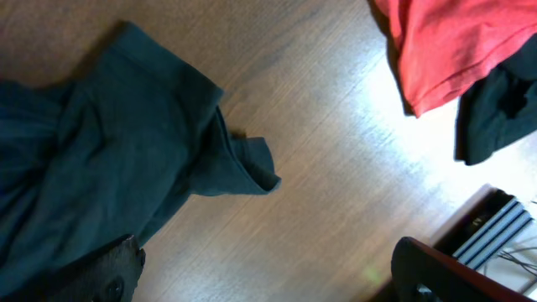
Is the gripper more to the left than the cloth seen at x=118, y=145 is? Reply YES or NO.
NO
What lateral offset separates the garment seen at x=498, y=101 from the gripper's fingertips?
My estimate is 25 cm right.
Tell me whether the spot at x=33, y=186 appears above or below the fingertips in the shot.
The spot at x=33, y=186 appears above the fingertips in the shot.
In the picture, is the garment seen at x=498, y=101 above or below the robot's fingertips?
In the picture, the garment seen at x=498, y=101 is above the robot's fingertips.
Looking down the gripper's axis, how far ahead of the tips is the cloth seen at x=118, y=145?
11 cm along the approach axis.
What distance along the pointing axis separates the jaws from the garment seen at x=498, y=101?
Approximately 21 cm.
